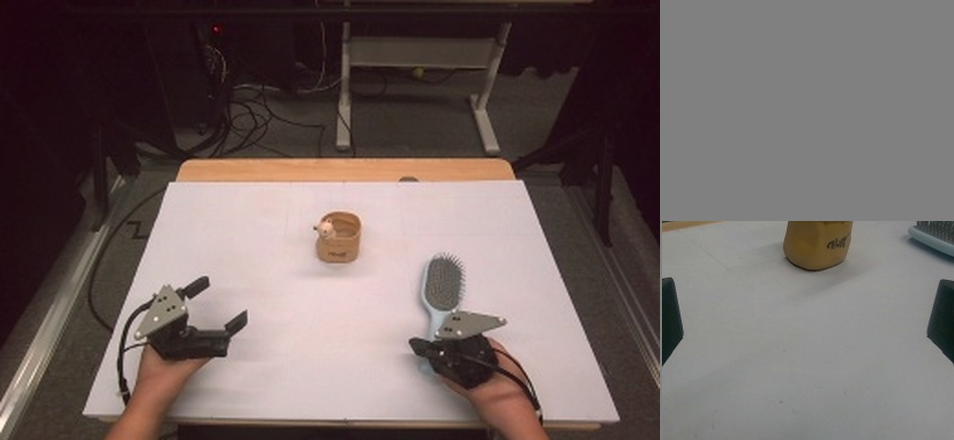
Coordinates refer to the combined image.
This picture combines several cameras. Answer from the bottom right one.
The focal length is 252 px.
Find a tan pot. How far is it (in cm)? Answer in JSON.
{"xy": [819, 233], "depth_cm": 27.2}
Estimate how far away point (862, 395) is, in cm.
16.5
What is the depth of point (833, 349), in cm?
19.8
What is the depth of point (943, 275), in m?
0.314
